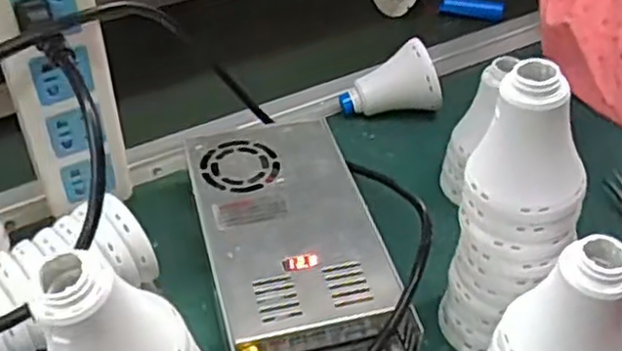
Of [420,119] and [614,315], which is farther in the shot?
[420,119]

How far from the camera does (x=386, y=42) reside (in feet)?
2.590

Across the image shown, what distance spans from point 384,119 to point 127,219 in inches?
11.21

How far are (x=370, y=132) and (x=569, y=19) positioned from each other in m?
0.200

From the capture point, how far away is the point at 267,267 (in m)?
0.460

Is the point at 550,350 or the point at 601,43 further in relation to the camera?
the point at 601,43

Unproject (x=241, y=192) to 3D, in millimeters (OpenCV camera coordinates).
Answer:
(-49, 12, 512)

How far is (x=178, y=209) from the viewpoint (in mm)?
545

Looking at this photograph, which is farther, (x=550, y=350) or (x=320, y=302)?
(x=320, y=302)

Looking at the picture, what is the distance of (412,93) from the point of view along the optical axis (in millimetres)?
638

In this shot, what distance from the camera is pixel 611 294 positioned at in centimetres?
32.7

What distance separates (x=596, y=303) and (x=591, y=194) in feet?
0.949

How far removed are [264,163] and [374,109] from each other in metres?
0.152

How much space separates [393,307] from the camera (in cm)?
43.8

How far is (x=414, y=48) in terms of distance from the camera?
639mm

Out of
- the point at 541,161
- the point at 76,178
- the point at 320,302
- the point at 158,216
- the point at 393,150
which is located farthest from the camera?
the point at 393,150

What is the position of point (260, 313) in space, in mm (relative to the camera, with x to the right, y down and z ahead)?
(-31, 84, 439)

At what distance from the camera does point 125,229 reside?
18.32 inches

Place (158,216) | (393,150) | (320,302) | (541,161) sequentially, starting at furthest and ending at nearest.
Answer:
(393,150) → (158,216) → (320,302) → (541,161)

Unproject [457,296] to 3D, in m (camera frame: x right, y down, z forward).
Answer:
(0.094, 0.078, 0.460)

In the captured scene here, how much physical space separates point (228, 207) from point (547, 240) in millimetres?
215

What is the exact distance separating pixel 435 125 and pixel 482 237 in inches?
9.60

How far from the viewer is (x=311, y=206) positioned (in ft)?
1.647
